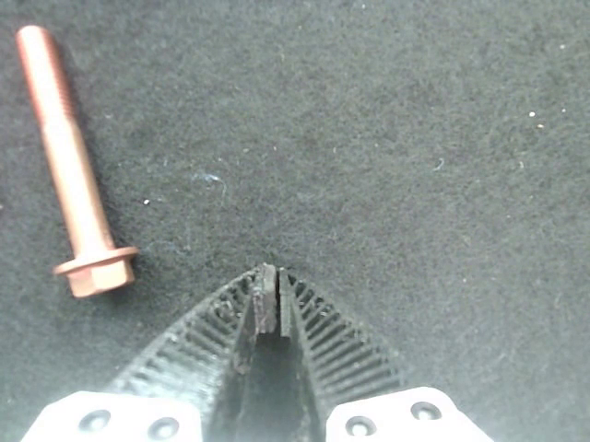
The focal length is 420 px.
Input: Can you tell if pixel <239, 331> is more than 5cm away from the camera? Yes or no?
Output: yes
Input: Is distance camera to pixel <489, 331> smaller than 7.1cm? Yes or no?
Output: no
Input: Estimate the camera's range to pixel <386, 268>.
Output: 15.0cm
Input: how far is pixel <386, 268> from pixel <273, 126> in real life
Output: 6.5cm
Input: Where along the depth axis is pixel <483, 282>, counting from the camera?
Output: 14.9cm
